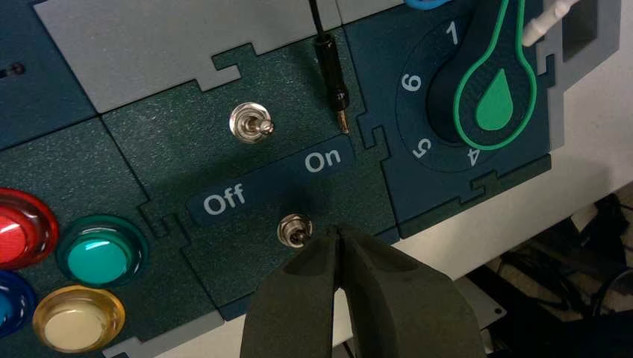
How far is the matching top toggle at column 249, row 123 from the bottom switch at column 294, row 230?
0.05 m
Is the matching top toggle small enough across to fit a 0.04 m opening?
yes
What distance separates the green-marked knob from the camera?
0.14 m
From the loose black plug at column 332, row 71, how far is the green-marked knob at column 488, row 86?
0.07 m
